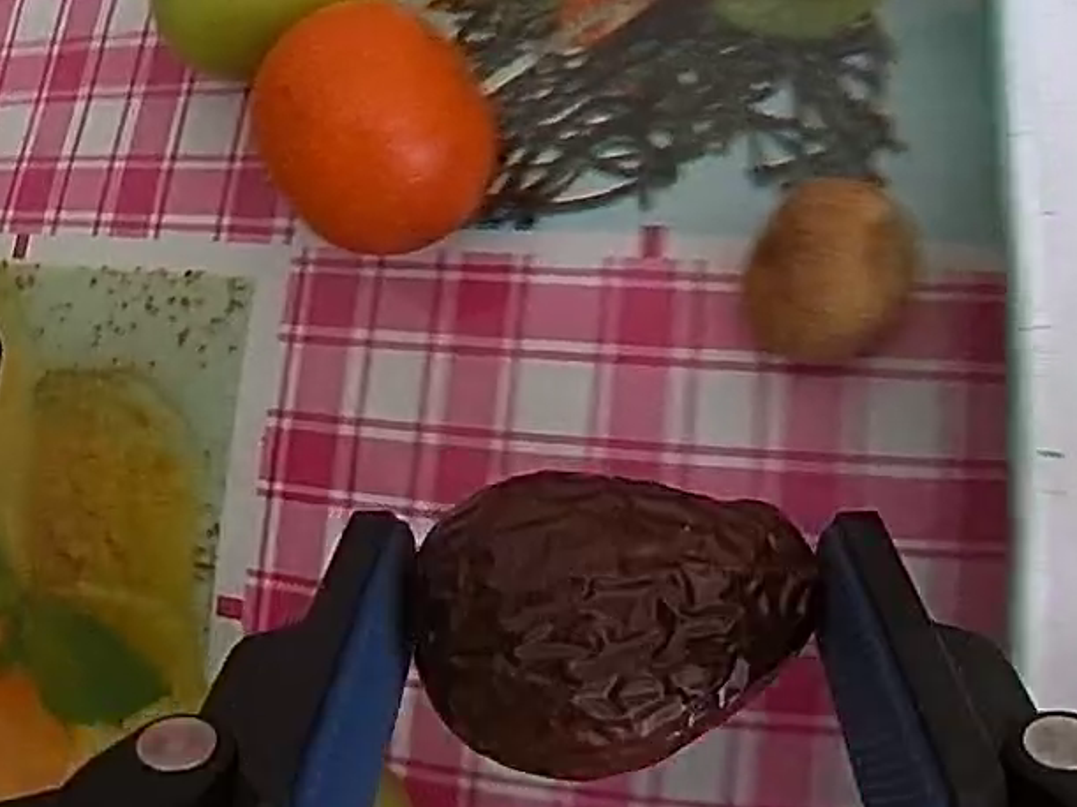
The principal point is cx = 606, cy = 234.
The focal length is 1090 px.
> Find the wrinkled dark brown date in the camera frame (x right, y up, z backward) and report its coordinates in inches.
[0.1, -1.4, -4.1]
